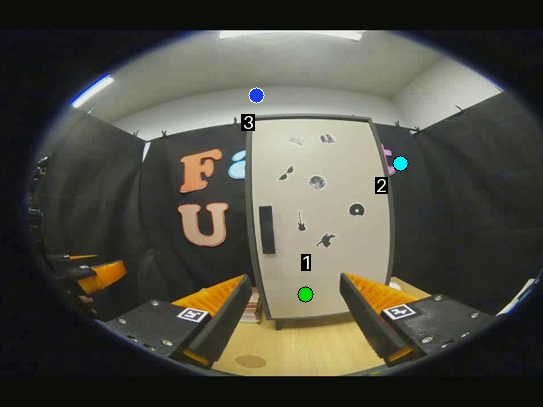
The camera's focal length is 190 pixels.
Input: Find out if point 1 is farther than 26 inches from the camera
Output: nope
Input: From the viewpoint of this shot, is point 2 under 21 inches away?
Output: nope
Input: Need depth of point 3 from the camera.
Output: Somewhere near 74.6 inches.
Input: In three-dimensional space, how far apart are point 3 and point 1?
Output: About 93.2 inches.
